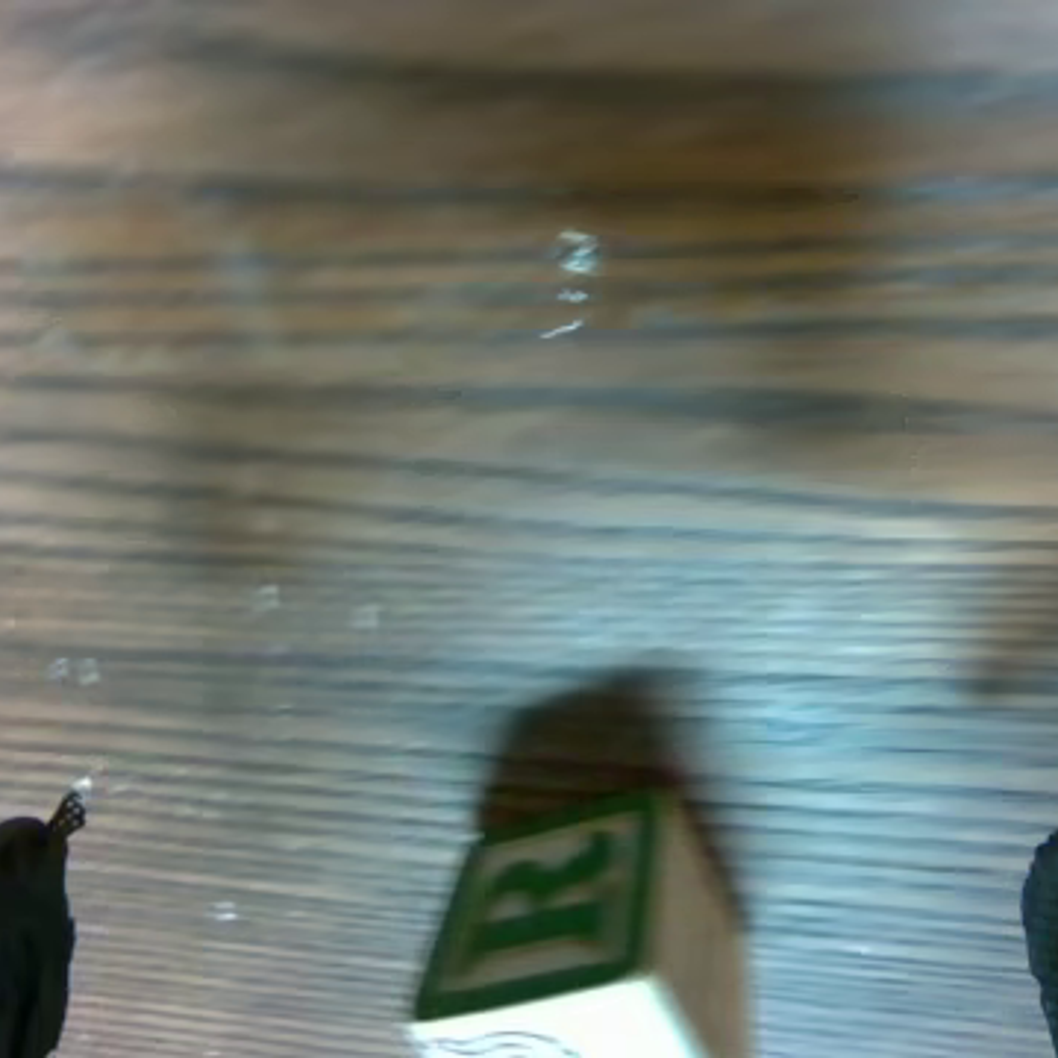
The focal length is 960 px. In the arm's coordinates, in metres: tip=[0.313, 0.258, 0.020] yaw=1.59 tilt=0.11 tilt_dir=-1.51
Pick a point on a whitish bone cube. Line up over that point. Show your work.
Whitish bone cube: at (589, 968)
Where the gripper would land: (594, 715)
Error right in the picture ≈ 0.003 m
Error up in the picture ≈ -0.013 m
Picture right, in the arm's axes = (cos(yaw), sin(yaw)) = (cos(1.59), sin(1.59)) = (-0.019, 1.000)
Picture up, in the arm's axes = (-sin(yaw), cos(yaw)) = (-1.000, -0.019)
Move = error right × picture right + error up × picture up = 0.003 × (-0.019, 1.000) + (-0.013) × (-1.000, -0.019) = (0.013, 0.003) m
Target = tip + move = (0.313, 0.258) + (0.013, 0.003) = (0.326, 0.261) m
Distance to move = √(0.013² + 0.003²) = 0.013 m
Lined up to begin with (within 0.02 m)? 0.013 < 0.02, so yes
